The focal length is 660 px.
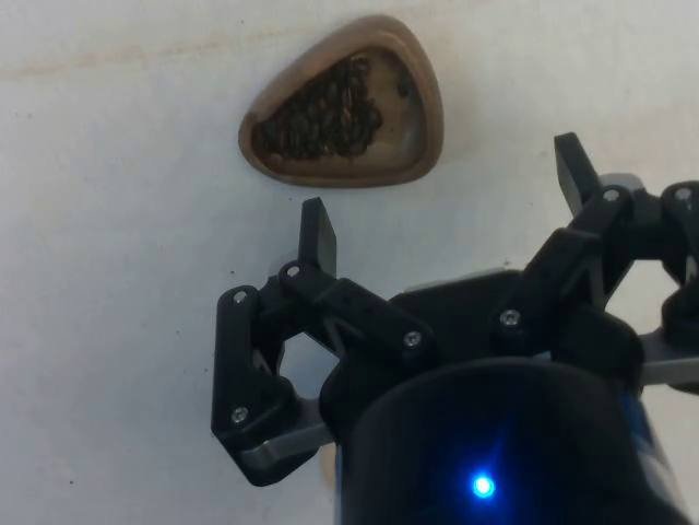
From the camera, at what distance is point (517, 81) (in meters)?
0.311

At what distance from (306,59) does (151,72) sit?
3.07 inches

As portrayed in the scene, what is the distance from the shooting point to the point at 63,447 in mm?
453

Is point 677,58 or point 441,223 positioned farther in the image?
point 441,223

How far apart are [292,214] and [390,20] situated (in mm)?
111

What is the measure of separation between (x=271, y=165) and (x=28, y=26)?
125 millimetres

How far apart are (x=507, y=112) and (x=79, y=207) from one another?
0.225 m

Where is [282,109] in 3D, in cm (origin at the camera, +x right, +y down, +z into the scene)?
(-3.3, -7.7, 31.2)

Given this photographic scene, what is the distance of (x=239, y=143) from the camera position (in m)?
0.316

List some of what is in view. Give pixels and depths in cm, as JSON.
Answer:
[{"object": "cup", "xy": [346, 103], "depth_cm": 31.4}]

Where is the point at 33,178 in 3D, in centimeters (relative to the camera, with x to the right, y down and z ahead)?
(-16.4, -4.9, 34.6)

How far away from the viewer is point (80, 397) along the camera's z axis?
1.403ft

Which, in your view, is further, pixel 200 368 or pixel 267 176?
pixel 200 368

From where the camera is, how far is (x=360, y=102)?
0.315 meters

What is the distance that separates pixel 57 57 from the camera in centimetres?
31.2

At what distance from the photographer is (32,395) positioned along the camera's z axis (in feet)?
1.403

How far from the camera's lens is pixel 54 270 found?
376mm
